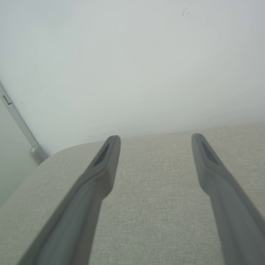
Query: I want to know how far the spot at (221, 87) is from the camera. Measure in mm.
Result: About 518 mm from the camera.
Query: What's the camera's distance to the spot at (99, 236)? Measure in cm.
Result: Depth: 25.4 cm.
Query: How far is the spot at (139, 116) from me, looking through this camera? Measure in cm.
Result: Maybe 65.2 cm.
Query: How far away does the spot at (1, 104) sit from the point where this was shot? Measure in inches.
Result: The depth is 27.9 in.
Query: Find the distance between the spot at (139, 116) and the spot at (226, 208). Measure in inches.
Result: approx 23.5 in
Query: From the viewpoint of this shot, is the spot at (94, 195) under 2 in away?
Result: Nope
